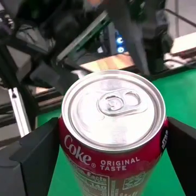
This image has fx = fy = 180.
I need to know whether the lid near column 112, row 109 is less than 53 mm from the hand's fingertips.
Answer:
yep
